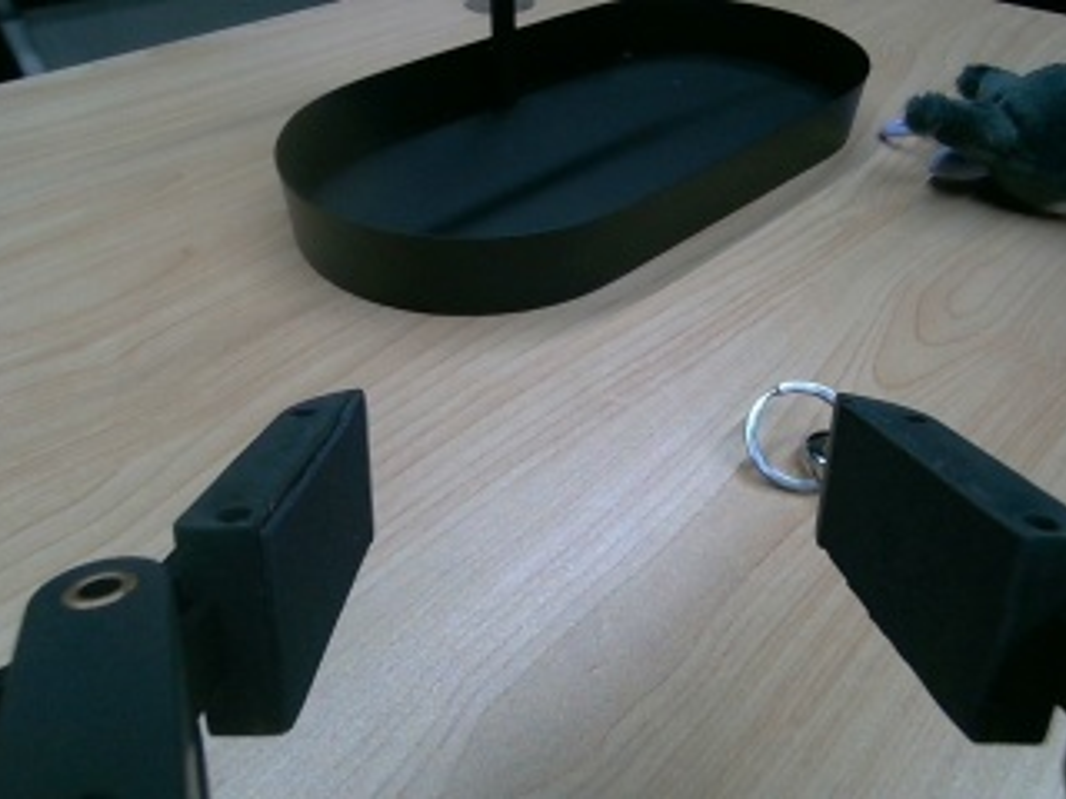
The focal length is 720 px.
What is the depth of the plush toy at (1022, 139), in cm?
28.7
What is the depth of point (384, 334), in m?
0.240
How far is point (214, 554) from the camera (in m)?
0.067
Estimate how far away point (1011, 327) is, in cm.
24.0
